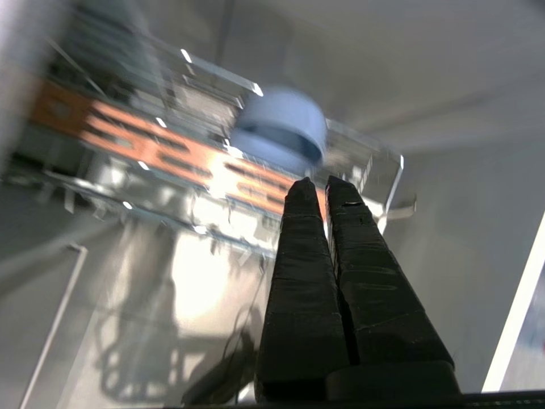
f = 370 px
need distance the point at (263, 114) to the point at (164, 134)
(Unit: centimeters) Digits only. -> 12
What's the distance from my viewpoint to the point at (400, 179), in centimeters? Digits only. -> 52
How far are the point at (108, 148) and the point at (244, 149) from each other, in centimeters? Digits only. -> 16
